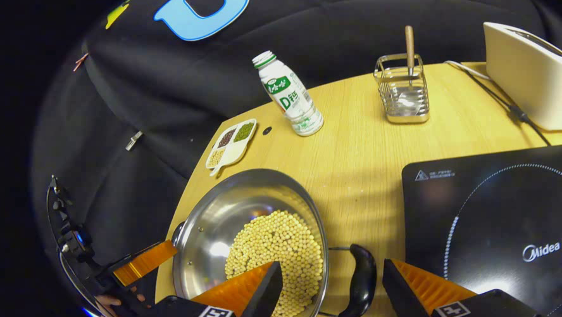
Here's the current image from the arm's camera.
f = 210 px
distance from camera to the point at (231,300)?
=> 8.4 cm
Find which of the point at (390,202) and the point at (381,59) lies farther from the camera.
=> The point at (381,59)
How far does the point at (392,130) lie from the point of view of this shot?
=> 29.6 cm
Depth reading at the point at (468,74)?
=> 28.2 cm
